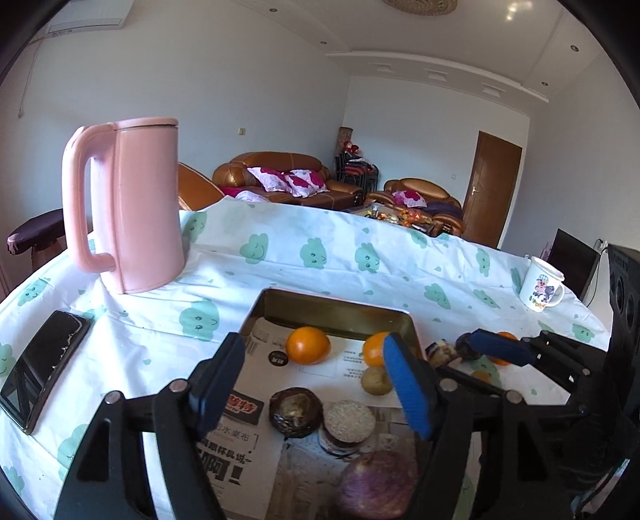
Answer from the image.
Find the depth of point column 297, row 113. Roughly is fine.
122 in
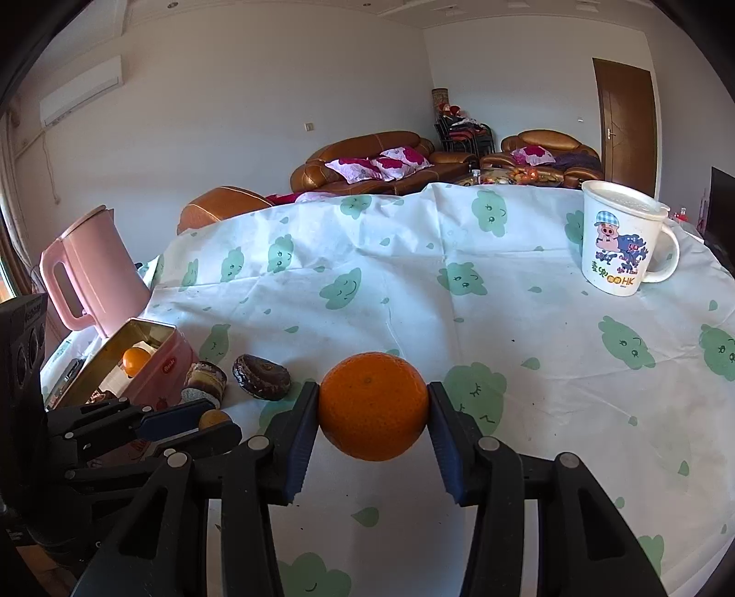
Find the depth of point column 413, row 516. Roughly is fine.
4 in
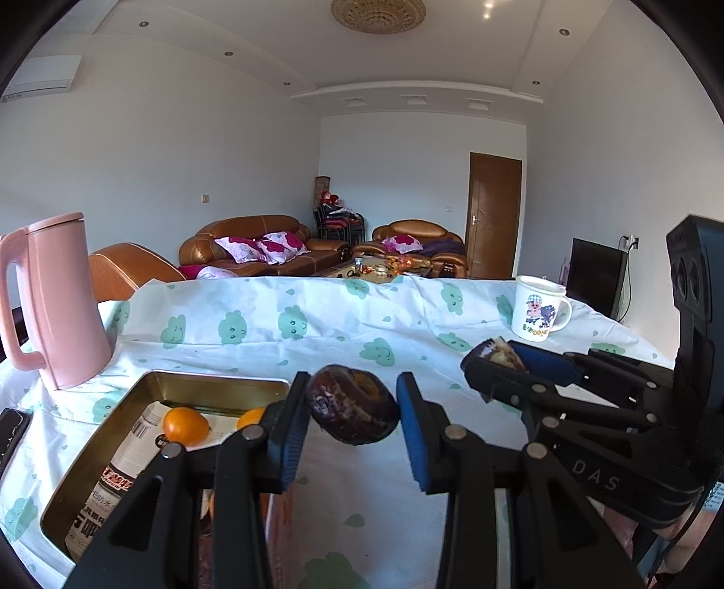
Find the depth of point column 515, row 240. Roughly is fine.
149 in
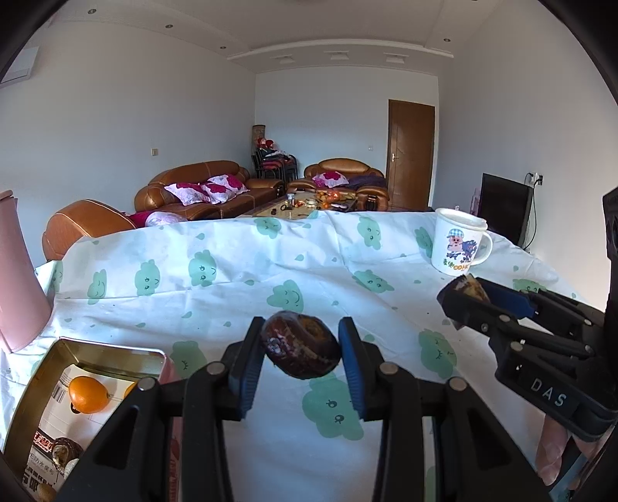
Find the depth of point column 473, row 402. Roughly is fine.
2 in
